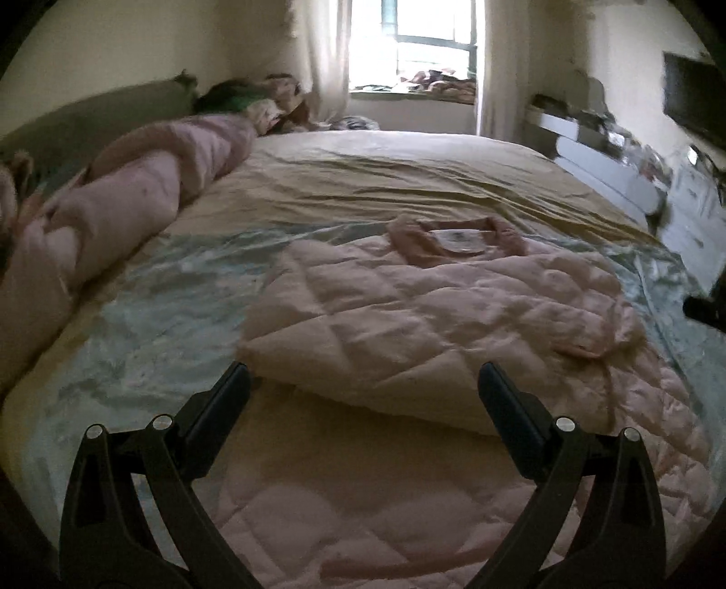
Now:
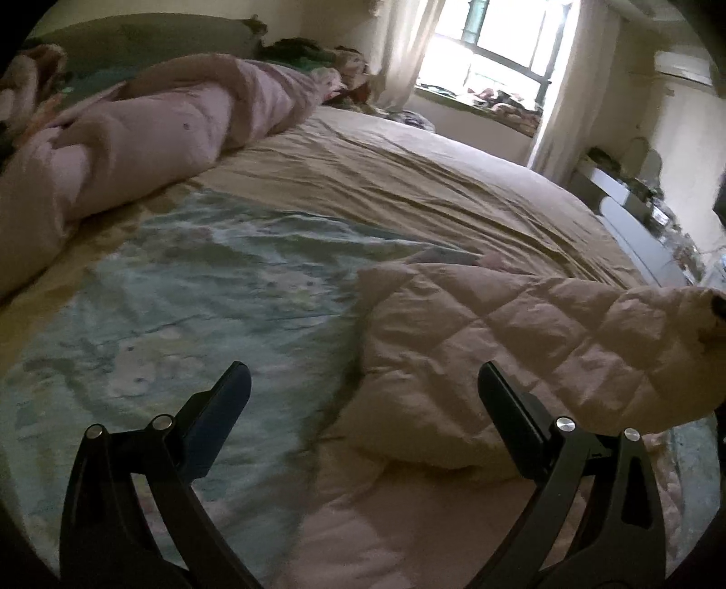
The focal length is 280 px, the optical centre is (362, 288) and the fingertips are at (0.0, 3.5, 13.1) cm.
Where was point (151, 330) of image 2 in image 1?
[147, 341]
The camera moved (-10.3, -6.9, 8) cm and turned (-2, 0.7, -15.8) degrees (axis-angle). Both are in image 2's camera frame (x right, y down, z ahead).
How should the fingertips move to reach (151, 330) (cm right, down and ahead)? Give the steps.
In image 1: (147, 341)
Lens distortion: too large to triangulate
Estimated depth ~ 24.4 cm
Right of the camera ~ -23.5 cm
Down from the camera ~ 4.6 cm
From the fingertips = (right, down, depth) - fingertips = (-23.5, 4.6, 24.4) - (0.0, 3.5, 13.1) = (-23.5, 1.1, 11.3) cm
Between the fingers? no
